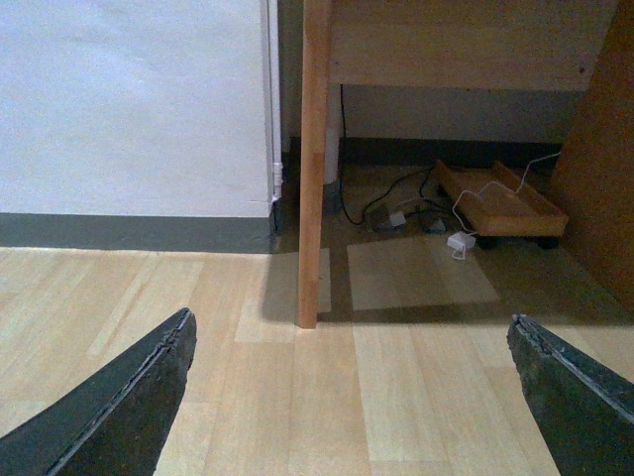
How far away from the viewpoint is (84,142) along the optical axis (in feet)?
3.17

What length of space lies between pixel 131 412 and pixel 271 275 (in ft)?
2.94

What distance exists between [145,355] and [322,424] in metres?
0.62

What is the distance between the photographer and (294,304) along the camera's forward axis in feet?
2.88

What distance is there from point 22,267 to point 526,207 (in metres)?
1.37

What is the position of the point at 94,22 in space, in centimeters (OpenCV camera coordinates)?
(-46.5, -46.3, 81.9)

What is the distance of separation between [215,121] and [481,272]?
0.76 m

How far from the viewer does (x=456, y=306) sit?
0.89 metres

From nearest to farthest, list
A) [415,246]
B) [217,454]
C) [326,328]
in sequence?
[217,454] < [326,328] < [415,246]

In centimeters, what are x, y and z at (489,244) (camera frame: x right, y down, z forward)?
(48.1, 0.2, 109.3)

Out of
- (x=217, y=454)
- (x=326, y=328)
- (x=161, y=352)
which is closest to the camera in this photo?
(x=161, y=352)

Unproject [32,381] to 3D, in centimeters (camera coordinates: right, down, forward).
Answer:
(-50.4, 24.4, 69.5)

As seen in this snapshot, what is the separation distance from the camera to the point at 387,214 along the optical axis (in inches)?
48.50

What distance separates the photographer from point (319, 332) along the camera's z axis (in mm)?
816

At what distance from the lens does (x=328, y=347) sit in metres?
0.78

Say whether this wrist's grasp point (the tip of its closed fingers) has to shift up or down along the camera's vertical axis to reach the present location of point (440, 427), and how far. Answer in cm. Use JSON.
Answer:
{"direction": "down", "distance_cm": 27.4}

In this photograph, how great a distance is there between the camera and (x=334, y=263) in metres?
1.01

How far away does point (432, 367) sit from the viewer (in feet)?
2.43

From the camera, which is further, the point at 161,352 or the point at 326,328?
the point at 326,328

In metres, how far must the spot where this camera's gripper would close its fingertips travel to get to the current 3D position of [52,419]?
0.07

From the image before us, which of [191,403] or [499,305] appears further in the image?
[499,305]

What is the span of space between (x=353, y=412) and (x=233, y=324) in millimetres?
312

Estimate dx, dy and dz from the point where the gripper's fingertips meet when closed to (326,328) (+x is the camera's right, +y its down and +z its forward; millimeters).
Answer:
(12, 156, 723)

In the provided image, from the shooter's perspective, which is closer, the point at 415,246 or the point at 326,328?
the point at 326,328

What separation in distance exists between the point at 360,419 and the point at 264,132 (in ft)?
2.24

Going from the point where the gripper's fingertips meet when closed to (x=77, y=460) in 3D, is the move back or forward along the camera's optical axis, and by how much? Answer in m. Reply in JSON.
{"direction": "back", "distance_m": 0.042}

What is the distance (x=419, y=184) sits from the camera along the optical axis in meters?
1.42
